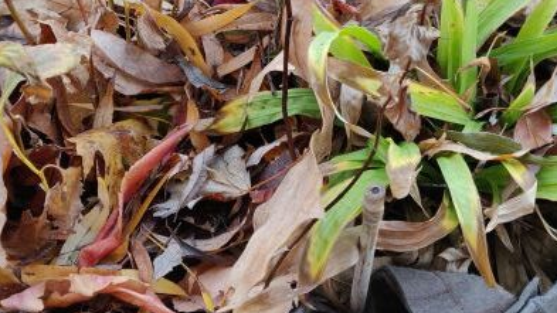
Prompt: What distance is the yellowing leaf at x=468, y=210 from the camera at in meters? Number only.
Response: 0.717

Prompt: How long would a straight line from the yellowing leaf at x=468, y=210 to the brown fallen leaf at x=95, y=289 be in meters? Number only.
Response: 0.199

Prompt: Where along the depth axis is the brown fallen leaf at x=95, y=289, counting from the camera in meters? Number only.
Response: 0.711

